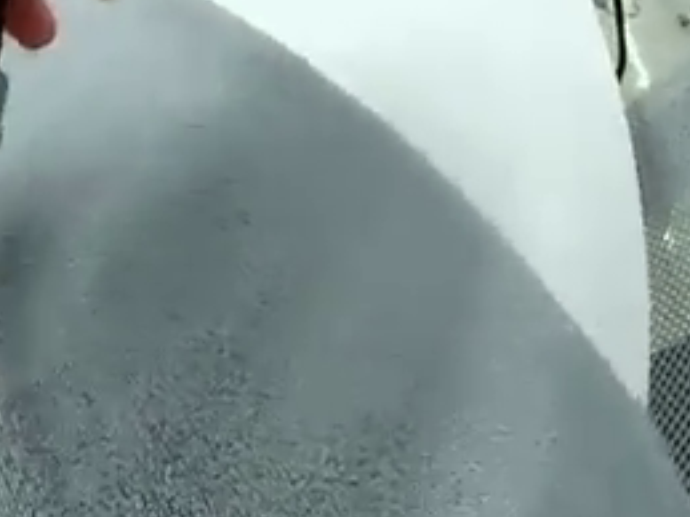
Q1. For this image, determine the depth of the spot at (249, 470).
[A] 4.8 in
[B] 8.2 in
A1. [A]

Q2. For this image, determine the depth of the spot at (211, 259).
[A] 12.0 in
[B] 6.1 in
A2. [B]

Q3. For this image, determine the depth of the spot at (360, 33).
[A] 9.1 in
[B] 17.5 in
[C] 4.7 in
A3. [A]

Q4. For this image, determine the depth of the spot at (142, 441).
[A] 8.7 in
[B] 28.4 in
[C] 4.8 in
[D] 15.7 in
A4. [C]

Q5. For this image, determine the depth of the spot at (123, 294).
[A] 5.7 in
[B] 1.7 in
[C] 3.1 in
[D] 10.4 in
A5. [A]

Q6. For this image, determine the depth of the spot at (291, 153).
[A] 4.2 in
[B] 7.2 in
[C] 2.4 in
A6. [B]

